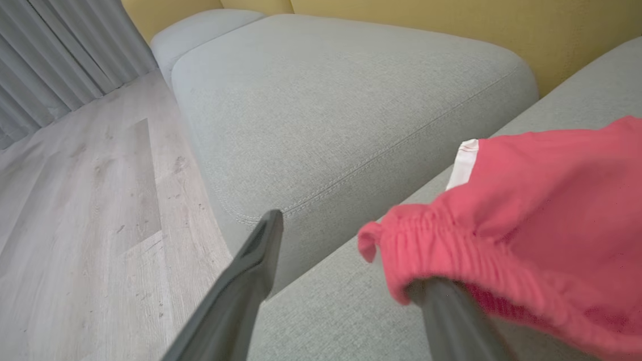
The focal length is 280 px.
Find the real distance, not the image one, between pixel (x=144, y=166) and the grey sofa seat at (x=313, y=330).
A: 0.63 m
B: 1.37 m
B
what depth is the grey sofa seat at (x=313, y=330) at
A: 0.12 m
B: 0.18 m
B
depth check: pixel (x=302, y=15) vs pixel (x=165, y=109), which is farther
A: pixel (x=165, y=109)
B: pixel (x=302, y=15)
A
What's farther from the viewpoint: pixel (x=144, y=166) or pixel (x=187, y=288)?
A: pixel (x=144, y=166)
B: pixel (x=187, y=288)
A
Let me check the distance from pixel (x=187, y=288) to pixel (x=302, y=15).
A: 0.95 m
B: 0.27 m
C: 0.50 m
A
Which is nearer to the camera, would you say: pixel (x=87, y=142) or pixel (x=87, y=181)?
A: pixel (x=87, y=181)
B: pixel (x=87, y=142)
A
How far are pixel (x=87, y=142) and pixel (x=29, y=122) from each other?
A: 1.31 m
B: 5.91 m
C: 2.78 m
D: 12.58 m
A
